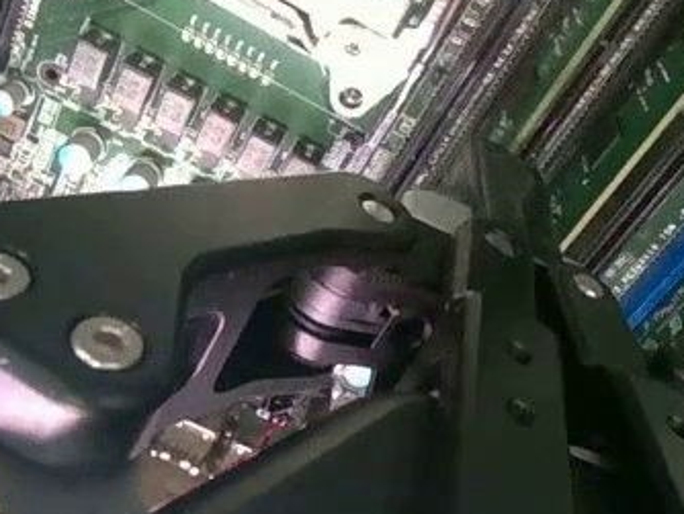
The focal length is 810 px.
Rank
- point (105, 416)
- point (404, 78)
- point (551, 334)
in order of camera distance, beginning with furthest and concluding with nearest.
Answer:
point (404, 78)
point (551, 334)
point (105, 416)

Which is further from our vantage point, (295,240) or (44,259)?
(295,240)

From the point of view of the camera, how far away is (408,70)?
0.176 m

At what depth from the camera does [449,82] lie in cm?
17.6

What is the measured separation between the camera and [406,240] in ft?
0.394

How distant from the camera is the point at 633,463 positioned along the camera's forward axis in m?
0.090

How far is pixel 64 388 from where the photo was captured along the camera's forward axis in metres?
0.070

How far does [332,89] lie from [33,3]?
6.8 centimetres

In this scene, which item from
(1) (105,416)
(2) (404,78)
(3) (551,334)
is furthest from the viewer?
(2) (404,78)

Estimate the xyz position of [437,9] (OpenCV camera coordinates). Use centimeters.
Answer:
(2.0, -5.2, 16.6)

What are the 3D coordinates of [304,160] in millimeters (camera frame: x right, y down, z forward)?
(-9, -23, 193)

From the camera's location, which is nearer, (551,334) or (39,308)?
(39,308)

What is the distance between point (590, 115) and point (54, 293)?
0.130 meters

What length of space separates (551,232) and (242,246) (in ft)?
0.216

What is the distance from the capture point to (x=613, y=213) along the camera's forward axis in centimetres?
18.5

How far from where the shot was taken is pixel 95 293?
8.1 centimetres

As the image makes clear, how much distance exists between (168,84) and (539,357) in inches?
4.75

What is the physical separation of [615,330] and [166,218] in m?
0.067

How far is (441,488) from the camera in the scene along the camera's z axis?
0.074m

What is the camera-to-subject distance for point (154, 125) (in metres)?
0.194

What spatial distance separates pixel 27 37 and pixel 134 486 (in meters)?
0.142

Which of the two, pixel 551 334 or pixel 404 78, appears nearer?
pixel 551 334

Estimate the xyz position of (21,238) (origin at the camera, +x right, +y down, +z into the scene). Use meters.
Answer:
(-0.031, -0.002, 0.083)
